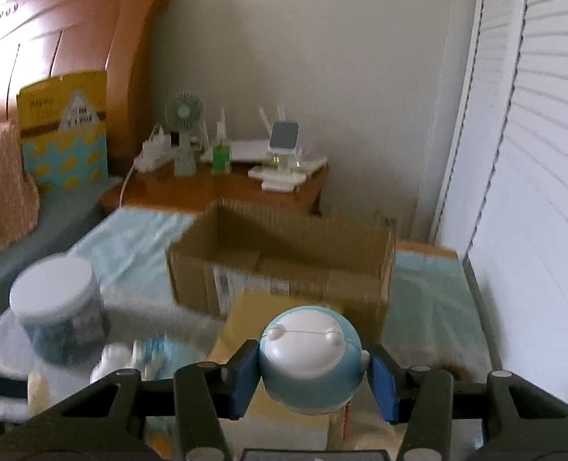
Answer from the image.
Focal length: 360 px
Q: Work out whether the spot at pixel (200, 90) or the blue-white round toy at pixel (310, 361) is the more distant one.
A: the spot at pixel (200, 90)
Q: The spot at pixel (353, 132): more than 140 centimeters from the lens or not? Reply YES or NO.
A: NO
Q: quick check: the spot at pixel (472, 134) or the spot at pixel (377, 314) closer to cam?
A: the spot at pixel (377, 314)
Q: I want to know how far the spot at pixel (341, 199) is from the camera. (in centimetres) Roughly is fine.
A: 108 centimeters
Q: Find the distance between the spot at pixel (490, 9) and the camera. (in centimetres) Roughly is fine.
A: 61 centimeters
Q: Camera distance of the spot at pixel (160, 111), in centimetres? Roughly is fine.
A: 108 centimeters
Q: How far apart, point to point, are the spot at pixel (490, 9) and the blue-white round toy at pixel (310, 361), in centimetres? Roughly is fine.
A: 85 centimeters
